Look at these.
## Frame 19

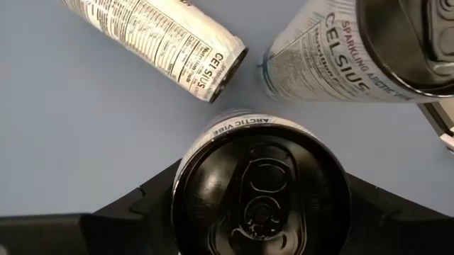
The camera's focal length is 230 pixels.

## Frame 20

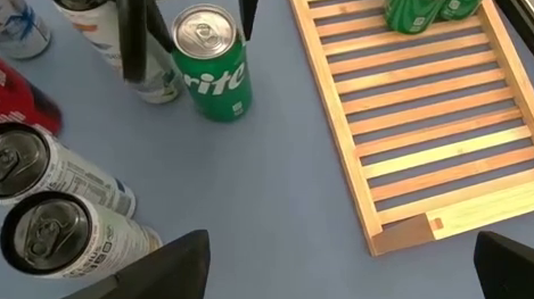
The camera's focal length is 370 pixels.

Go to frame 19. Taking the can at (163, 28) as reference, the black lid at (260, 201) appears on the right side in the photo.
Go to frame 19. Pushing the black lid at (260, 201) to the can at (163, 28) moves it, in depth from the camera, farther
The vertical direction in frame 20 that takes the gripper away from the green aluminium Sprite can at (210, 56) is down.
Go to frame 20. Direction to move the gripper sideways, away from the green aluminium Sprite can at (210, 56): right.
